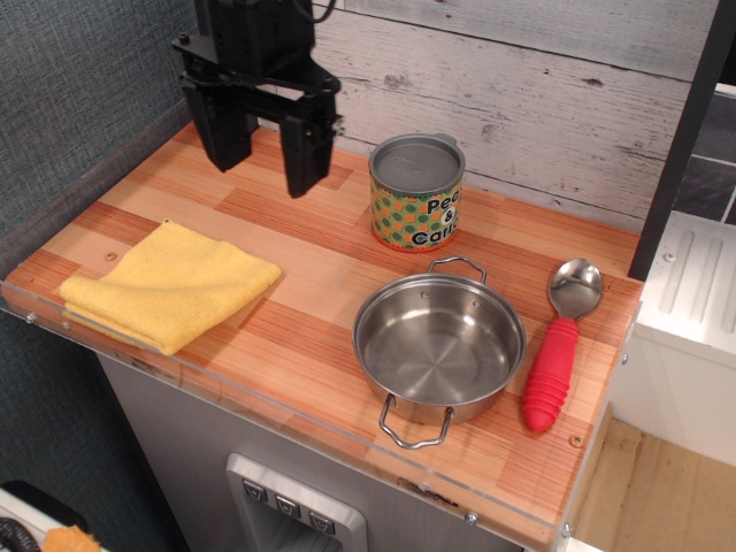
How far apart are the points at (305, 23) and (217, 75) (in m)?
0.06
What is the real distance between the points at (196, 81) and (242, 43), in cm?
4.9
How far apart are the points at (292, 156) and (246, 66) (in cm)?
4.8
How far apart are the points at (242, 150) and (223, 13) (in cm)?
9.7
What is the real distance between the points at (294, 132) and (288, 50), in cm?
4.2
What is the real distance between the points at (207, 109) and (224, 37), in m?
0.05
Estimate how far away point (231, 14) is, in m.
0.32
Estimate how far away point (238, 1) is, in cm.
31.2
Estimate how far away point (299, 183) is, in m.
0.36
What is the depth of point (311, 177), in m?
0.37
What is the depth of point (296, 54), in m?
0.35
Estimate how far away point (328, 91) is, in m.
0.32
